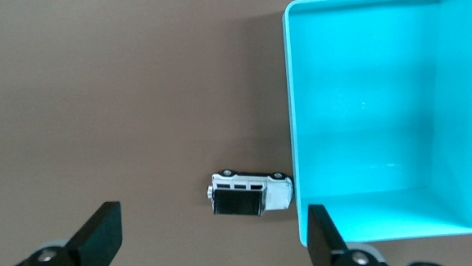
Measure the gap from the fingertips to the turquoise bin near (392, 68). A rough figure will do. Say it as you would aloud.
Three hundred ninety-seven millimetres
